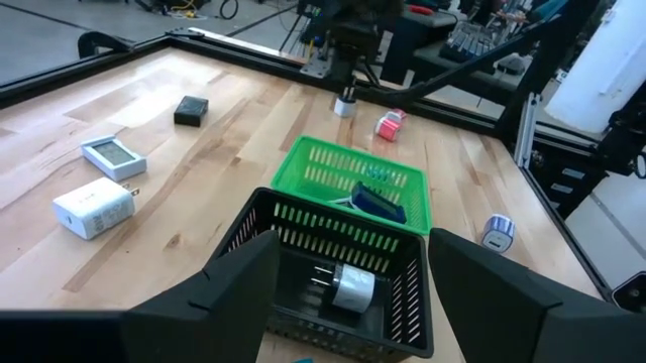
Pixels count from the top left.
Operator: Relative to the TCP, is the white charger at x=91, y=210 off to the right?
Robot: nope
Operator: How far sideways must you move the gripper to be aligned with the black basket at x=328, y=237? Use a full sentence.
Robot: The sideways correction needed to align the end effector with the black basket at x=328, y=237 is 0.3 in left.
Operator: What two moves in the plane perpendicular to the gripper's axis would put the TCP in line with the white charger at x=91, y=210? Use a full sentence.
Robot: The in-plane displacement from the gripper axis to the white charger at x=91, y=210 amounts to 7.8 in left and 2.1 in down.
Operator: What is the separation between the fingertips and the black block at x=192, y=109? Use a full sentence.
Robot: The separation between the fingertips and the black block at x=192, y=109 measures 16.2 in.
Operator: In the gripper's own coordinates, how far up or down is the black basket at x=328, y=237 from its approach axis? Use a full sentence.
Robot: The gripper's vertical error to the black basket at x=328, y=237, expressed in its own frame, is 3.5 in down.
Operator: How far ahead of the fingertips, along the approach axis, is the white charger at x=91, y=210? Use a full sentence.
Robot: Along the tool axis, the white charger at x=91, y=210 sits beyond the tool tip by 5.5 in.
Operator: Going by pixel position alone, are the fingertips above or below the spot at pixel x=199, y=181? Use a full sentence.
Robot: In the photo, the fingertips are below the spot at pixel x=199, y=181.
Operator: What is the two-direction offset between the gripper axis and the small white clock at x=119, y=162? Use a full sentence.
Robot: To center the small white clock at x=119, y=162 on the tool axis, the gripper moves 8.8 in left and 1.5 in down.
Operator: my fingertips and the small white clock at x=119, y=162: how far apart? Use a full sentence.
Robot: The distance from the fingertips to the small white clock at x=119, y=162 is 12.5 in.
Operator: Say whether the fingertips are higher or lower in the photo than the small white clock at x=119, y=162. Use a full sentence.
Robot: In the photo, the fingertips appear lower than the small white clock at x=119, y=162.
